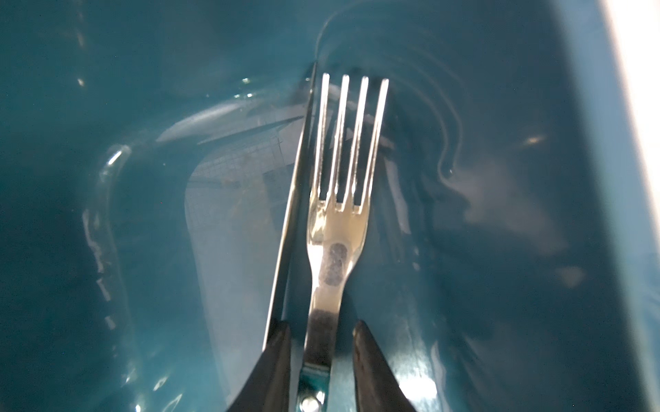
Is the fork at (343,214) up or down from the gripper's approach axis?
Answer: In gripper coordinates, pointing straight at the fork at (343,214) requires the gripper to move up.
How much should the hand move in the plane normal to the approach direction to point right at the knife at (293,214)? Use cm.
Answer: The gripper should go 1.2cm to the left and 3.9cm up.
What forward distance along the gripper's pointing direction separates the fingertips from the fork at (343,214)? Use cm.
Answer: 2.3cm ahead.
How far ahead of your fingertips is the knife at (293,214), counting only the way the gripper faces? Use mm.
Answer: It's 25mm.
